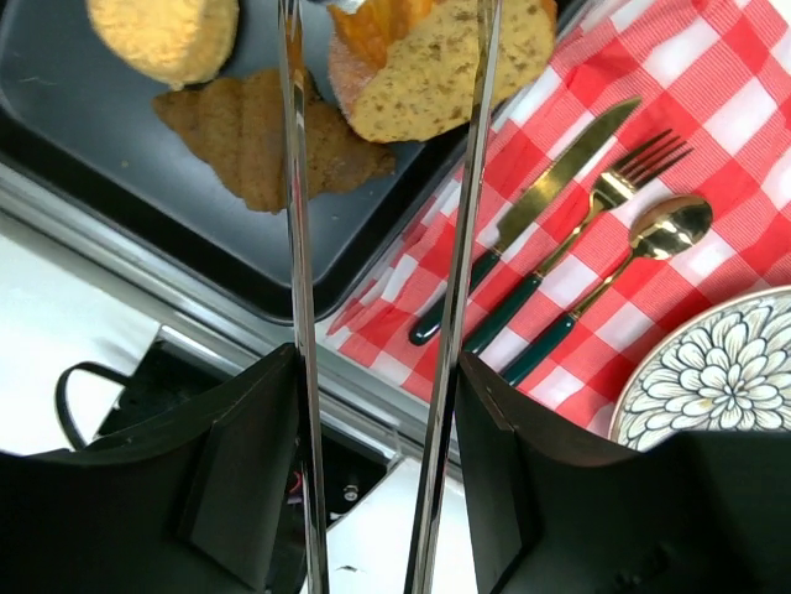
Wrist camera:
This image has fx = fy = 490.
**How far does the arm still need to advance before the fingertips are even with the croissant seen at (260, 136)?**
Around 12.0 centimeters.

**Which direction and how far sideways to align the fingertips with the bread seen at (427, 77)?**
1.9 centimeters right.

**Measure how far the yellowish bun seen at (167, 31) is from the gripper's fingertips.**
Around 18.0 centimeters.

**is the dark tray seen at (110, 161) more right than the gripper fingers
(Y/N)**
N.

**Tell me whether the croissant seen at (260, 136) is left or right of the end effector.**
Left.

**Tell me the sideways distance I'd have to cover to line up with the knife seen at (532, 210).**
8.7 centimeters right.

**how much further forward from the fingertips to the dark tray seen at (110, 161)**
Around 15.4 centimeters.

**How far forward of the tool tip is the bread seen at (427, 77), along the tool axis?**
Around 14.0 centimeters.

